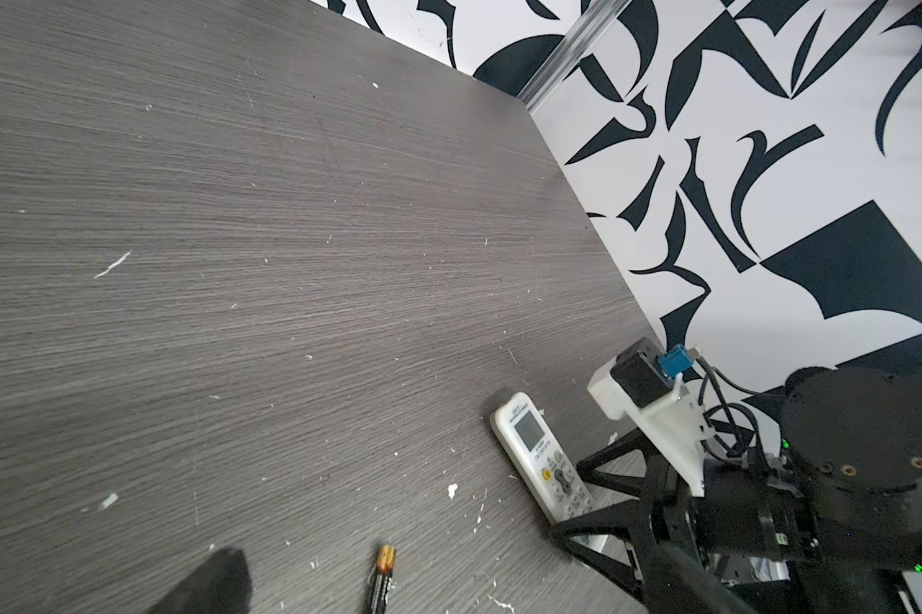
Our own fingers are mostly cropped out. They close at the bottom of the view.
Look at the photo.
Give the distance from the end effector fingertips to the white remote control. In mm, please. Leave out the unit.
251
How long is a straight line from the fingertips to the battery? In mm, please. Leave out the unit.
161
